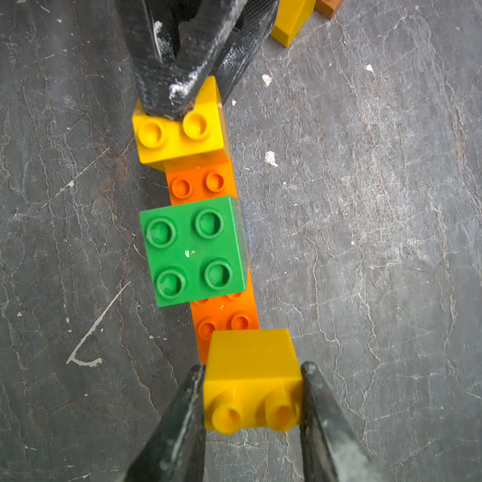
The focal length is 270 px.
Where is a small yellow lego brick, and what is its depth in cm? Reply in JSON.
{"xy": [253, 380], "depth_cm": 8.0}
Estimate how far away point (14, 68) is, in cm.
19.0
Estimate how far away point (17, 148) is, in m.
0.189
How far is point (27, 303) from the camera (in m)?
0.188
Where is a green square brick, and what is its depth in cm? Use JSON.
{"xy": [194, 233], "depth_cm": 10.1}
